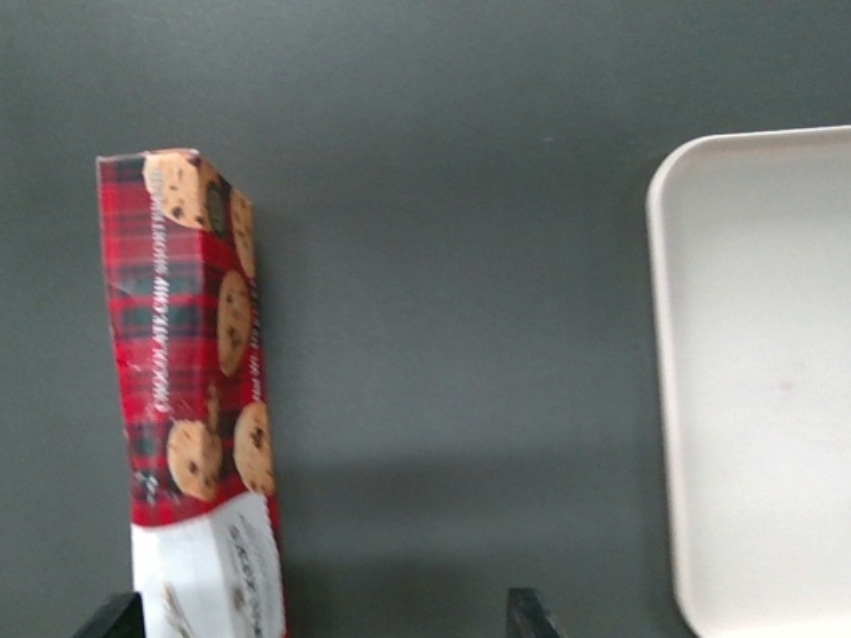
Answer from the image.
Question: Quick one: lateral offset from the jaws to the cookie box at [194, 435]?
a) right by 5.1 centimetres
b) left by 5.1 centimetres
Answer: b) left by 5.1 centimetres

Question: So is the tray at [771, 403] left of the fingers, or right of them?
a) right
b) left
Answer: a) right

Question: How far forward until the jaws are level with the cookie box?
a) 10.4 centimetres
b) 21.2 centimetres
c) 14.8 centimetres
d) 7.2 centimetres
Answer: d) 7.2 centimetres

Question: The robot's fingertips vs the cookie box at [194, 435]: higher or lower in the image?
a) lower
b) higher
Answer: a) lower

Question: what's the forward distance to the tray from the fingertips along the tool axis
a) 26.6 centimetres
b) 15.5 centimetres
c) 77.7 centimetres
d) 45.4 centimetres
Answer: b) 15.5 centimetres

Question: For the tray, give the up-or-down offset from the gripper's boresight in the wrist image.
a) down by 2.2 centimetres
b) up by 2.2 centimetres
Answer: b) up by 2.2 centimetres

